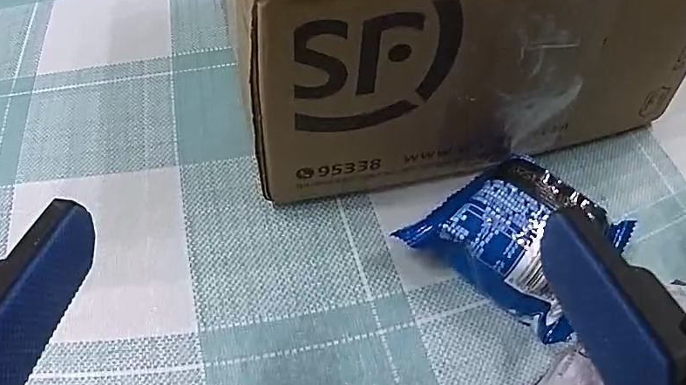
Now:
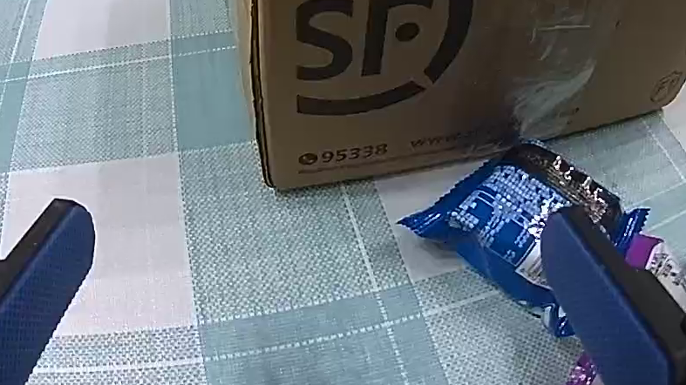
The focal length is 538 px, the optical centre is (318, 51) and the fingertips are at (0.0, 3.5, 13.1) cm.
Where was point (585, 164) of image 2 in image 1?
[574, 177]
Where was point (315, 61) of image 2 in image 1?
[312, 81]
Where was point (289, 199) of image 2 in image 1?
[287, 212]
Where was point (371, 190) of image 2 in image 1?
[366, 203]
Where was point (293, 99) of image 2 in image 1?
[291, 117]
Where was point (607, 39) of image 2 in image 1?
[594, 57]
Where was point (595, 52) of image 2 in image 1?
[583, 70]
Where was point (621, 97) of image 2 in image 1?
[610, 113]
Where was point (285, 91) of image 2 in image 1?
[283, 110]
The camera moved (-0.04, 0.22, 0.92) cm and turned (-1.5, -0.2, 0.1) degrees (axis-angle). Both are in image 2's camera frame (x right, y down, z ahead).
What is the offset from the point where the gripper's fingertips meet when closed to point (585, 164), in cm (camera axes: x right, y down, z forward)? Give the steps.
In image 1: (574, 177)
Lens distortion: noticeable, but triangulation still works here
Without the rotation = (574, 177) rotated by (1.5, 0.2, -0.1) degrees = (575, 162)
Shift in x = 575 - 585 = -10 px
Pixels from centre = 575 - 318 = 257 px
Depth = (focal length * move right - pixels from centre * move ahead) / shift = (538 * (-0.04) - 257 * 0.92) / (-10) = (-21.52 - 236.44) / (-10) = -257.96 / (-10) = 25.8 cm
Right of the camera ~ 14.3 cm
Down from the camera ~ 6.1 cm
Offset = (right, down, depth) - fingertips = (14.3, 6.1, 25.8) - (0.0, 3.5, 13.1) = (14.3, 2.6, 12.7) cm
Would the fingertips close on that exact spot? no
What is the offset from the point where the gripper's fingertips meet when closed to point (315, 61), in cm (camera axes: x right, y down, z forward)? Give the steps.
In image 1: (312, 81)
Lens distortion: small
Without the rotation = (312, 81) rotated by (1.5, 0.2, -0.1) degrees = (314, 67)
Shift in y = 67 - 61 = 6 px, too small to triangulate
Estimated depth ~ 18.5 cm
Right of the camera = (x - centre x) * depth / focal length = (315 - 318) * 18.5 / 538 = -0.1 cm
Down from the camera = (y - centre y) * depth / focal length = (61 - 51) * 18.5 / 538 = 0.3 cm
Offset = (right, down, depth) - fingertips = (-0.1, 0.3, 18.5) - (0.0, 3.5, 13.1) = (-0.1, -3.2, 5.4) cm
Would the fingertips close on that exact spot? no
